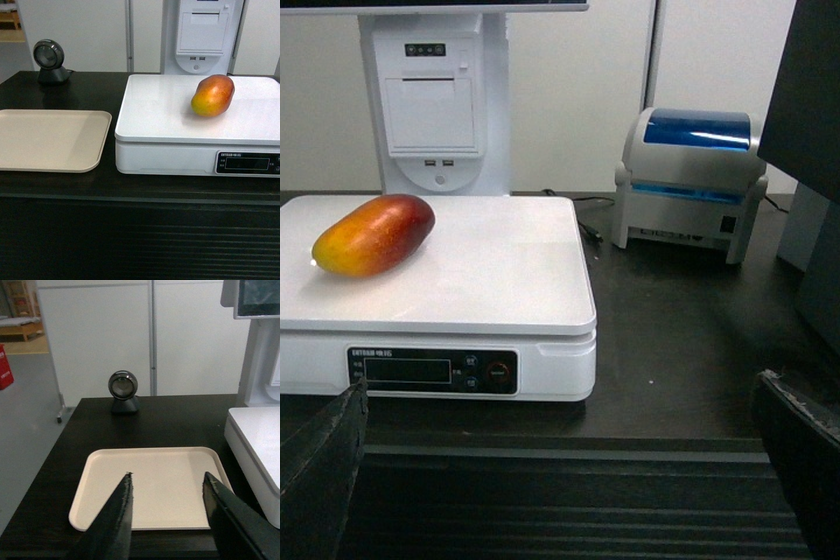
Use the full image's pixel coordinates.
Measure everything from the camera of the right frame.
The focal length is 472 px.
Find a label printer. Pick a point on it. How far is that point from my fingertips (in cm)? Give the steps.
Where the fingertips would meet: at (551, 397), depth ≈ 10.1 cm
Label printer: at (691, 176), depth ≈ 58.5 cm
Forward = object depth − fingertip depth = 58.5 − 10.1 = 48.4 cm
Right of the fingertips ≈ 21.8 cm
Down from the fingertips ≈ -16.6 cm
Total distance = √(forward² + right² + down²) = √(48.4² + 21.8² + (-16.6)²) = 55.6 cm
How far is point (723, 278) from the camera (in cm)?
59.5
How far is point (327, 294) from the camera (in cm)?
39.0
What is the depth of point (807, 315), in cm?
50.6
